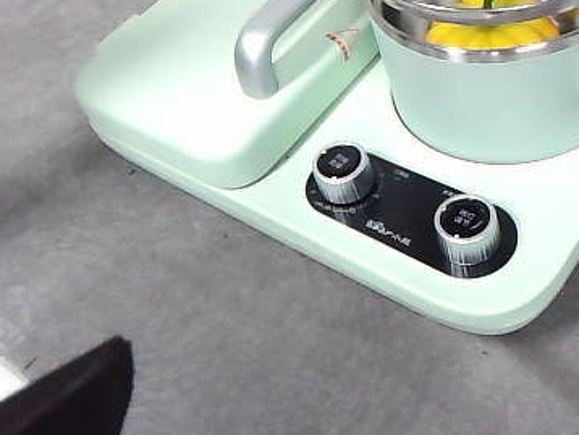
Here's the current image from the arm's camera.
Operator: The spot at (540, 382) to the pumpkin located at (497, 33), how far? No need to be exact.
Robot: Approx. 19 centimetres.
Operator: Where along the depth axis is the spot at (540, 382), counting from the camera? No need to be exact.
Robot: Approx. 38 centimetres.
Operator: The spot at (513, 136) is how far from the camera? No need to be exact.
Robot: Approx. 38 centimetres.
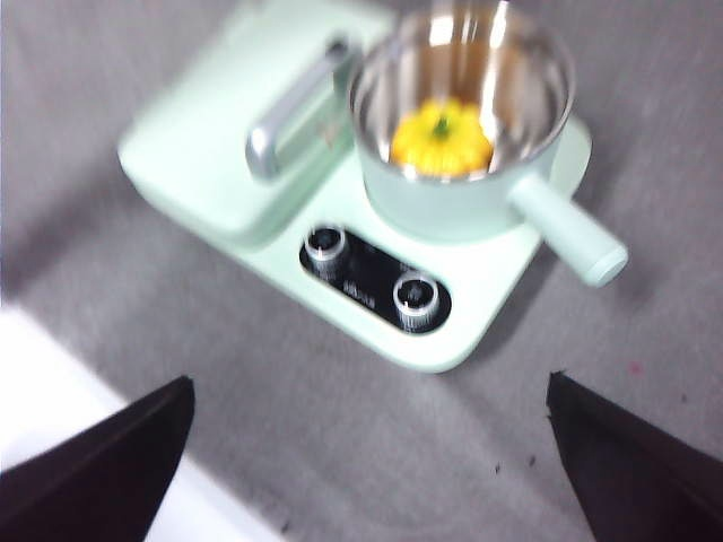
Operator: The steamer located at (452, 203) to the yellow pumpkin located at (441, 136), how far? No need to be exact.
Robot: Approx. 7 centimetres.
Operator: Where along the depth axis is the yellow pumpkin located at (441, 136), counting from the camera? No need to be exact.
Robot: Approx. 38 centimetres.
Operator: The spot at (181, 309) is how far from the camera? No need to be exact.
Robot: Approx. 47 centimetres.
